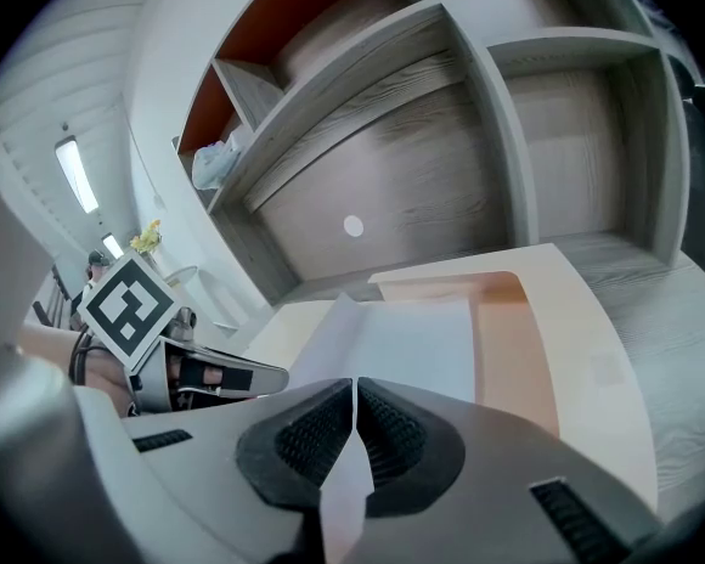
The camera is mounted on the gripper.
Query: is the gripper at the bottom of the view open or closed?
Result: it looks closed or nearly so, with the tips of its two dark pads touching.
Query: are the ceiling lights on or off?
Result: switched on
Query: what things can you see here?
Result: there's a wooden shelf unit, a cream and orange folder-like item with white paper, a plastic bag, yellow flowers, ceiling lights, and two grippers, one with a black and white square marker.
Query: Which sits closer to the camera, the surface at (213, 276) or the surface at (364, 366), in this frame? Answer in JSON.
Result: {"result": "surface at (364, 366)"}
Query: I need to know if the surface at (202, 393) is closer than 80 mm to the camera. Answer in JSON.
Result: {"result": false}
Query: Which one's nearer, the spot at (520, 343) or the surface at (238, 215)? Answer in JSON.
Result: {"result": "spot at (520, 343)"}
